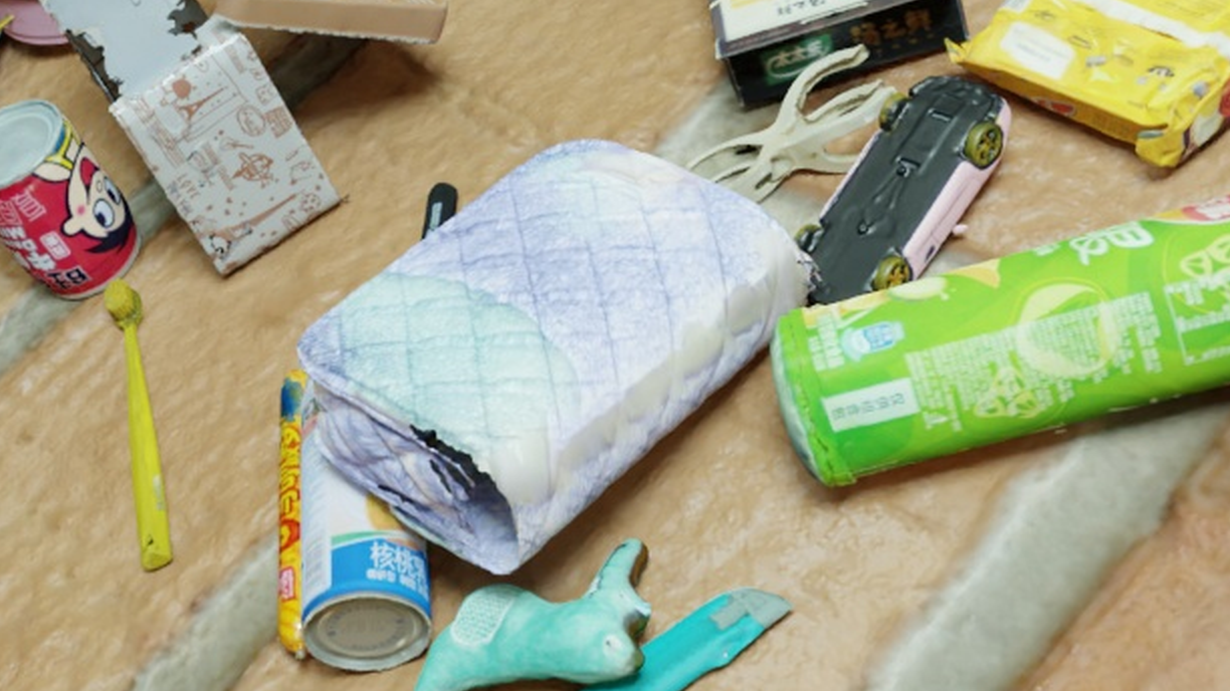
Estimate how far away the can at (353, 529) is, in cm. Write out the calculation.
Edge pixels: (305, 380), (300, 653)
True span across the line of sight: about 11.6 cm
Span in the image = sqrt((305 - 300)^2 + (653 - 380)^2) = 273 px
Focal length: about 1840 px
Distance from the camera = focal length * true span / span in the image = 1840 * 11.6 / 273 = 78.2 cm
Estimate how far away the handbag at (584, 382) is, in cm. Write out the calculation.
Edge pixels: (367, 491), (710, 180)
True span across the line of sight: about 19.2 cm
Span in the image = sqrt((710 - 367)^2 + (491 - 180)^2) = 463 px
Distance from the camera = focal length * true span / span in the image = 1840 * 19.2 / 463 = 76.3 cm
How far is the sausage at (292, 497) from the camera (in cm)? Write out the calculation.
Edge pixels: (290, 372), (292, 655)
True span across the line of sight: about 12.6 cm
Span in the image = sqrt((292 - 290)^2 + (655 - 372)^2) = 283 px
Distance from the camera = focal length * true span / span in the image = 1840 * 12.6 / 283 = 81.9 cm
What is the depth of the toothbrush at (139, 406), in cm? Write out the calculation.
Edge pixels: (119, 280), (161, 568)
True span across the line of sight: about 14.3 cm
Span in the image = sqrt((161 - 119)^2 + (568 - 280)^2) = 291 px
Distance from the camera = focal length * true span / span in the image = 1840 * 14.3 / 291 = 90.4 cm
